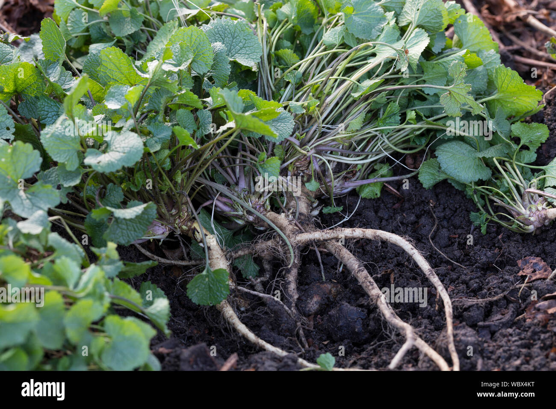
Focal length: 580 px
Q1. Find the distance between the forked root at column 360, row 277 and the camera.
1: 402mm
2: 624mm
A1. 2: 624mm

